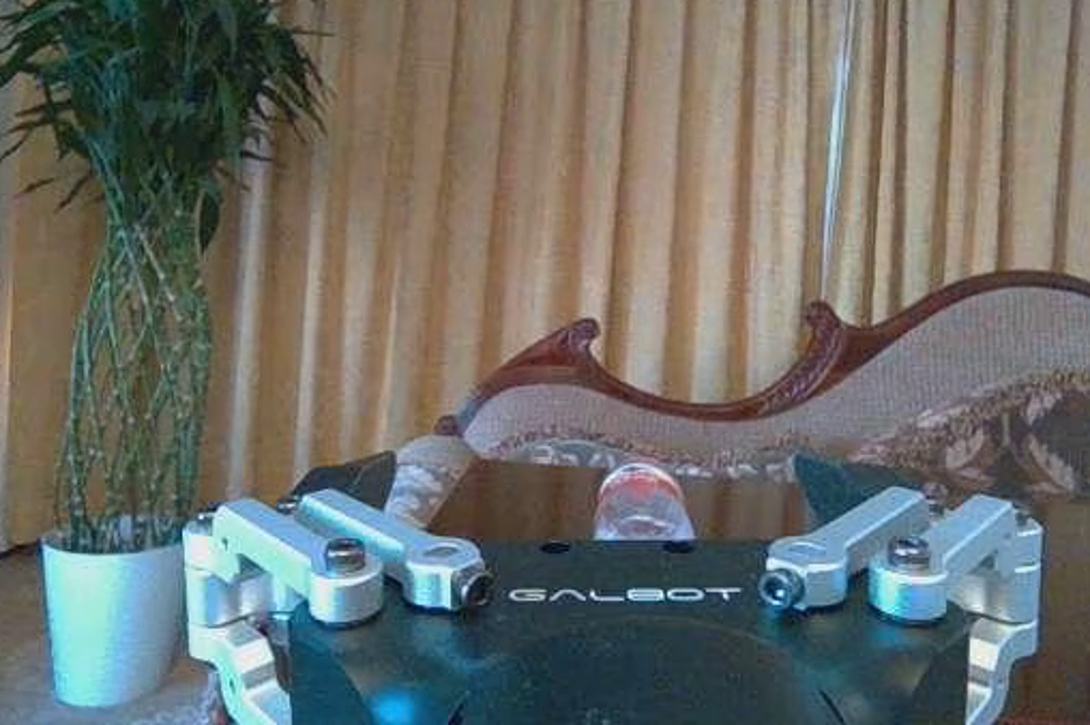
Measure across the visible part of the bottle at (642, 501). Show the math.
Real span ≈ 5.8 cm
Opposite edges: (597, 501), (685, 501)
Apparent span = 685 - 597 = 88 px
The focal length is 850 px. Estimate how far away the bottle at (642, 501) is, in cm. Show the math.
Depth = focal length * real span / apparent span = 850 * 5.8 / 88 = 56.0 cm
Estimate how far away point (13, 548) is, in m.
2.595
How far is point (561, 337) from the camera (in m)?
2.037
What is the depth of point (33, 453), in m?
2.601
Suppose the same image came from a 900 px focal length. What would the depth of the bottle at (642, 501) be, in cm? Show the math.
Depth = focal length * real span / apparent span = 900 * 5.8 / 88 = 59.3 cm
